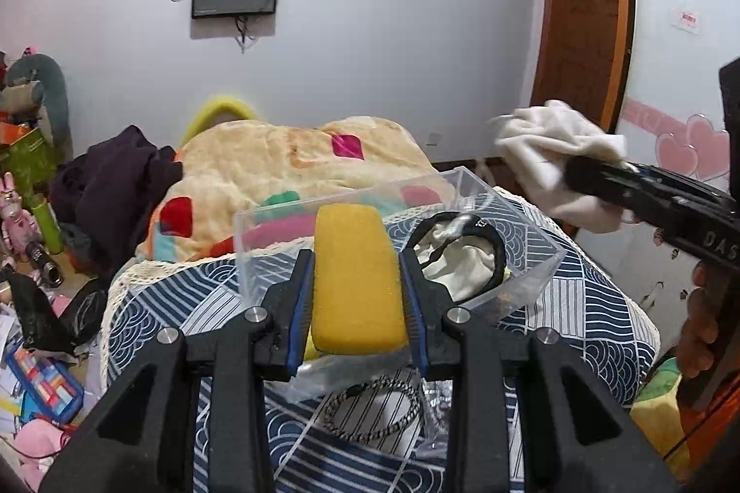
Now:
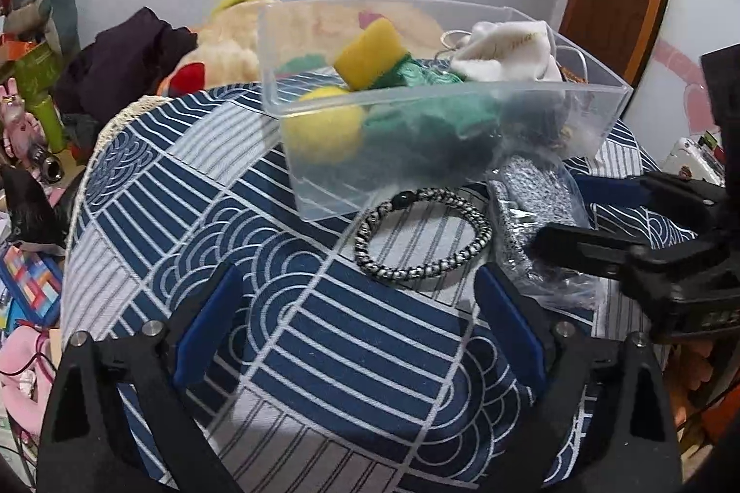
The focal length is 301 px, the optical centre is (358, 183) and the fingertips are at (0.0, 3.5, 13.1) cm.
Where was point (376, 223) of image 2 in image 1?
[338, 403]
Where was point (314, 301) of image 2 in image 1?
[299, 453]
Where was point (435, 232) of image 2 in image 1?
[380, 405]
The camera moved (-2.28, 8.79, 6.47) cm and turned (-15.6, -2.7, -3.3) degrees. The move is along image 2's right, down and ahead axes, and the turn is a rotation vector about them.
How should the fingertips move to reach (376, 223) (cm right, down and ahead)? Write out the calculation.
In image 1: (338, 403)
Lens distortion: too large to triangulate
Depth by eye ≈ 15.2 cm
Right of the camera = (x − centre x) × depth ÷ focal length = (376 − 358) × 15.2 ÷ 301 = 0.9 cm
Down from the camera = (y − centre y) × depth ÷ focal length = (223 − 183) × 15.2 ÷ 301 = 2.0 cm
From the fingertips = (right, down, depth) − fingertips = (0.9, 2.0, 15.2) − (0.0, 3.5, 13.1) = (0.9, -1.5, 2.1) cm
Would the fingertips close on that exact spot? no
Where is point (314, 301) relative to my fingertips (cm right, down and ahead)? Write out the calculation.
In image 1: (299, 453)
Lens distortion: too large to triangulate
Depth by eye ≈ 12.6 cm
Right of the camera ≈ -2.0 cm
Down from the camera ≈ 5.3 cm
From the fingertips = (right, down, depth) − fingertips = (-2.0, 5.3, 12.6) − (0.0, 3.5, 13.1) = (-2.0, 1.8, -0.5) cm
Would the fingertips close on that exact spot? maybe
